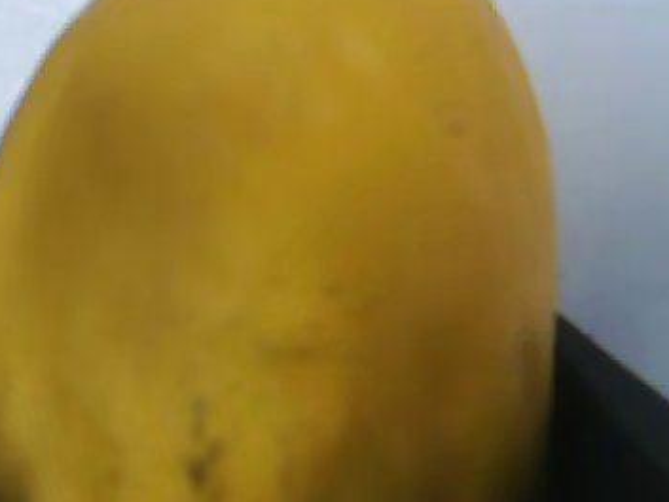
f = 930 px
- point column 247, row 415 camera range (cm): 6.9
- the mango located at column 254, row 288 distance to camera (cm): 7.0
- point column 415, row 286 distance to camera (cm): 7.6
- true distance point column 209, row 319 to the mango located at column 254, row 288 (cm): 0.4
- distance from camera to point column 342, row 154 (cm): 7.3
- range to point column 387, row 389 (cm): 7.4
